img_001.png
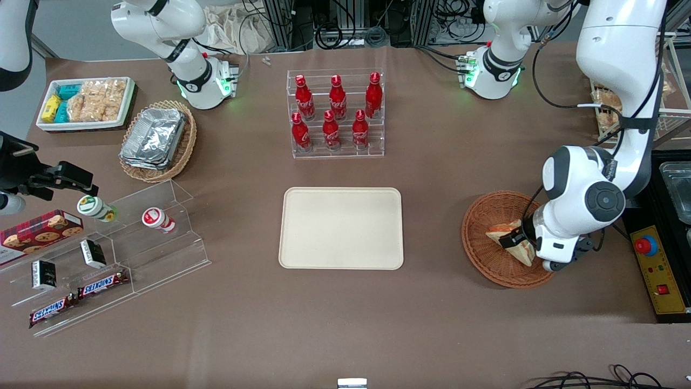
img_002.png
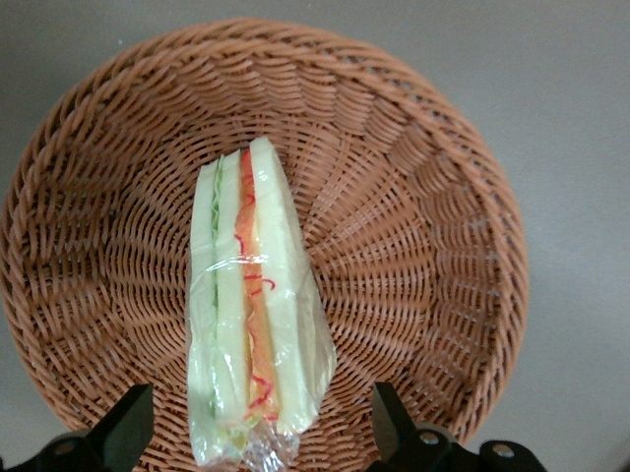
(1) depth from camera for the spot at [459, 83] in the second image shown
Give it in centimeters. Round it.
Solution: 23 centimetres.
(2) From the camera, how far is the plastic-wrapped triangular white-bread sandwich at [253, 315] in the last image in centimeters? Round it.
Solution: 16 centimetres.
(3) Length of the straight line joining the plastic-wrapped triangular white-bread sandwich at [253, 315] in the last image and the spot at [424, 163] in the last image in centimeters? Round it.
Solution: 12 centimetres.
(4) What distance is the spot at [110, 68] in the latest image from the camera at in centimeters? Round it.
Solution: 18 centimetres.
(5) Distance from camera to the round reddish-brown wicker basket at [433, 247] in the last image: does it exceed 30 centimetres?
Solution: No.
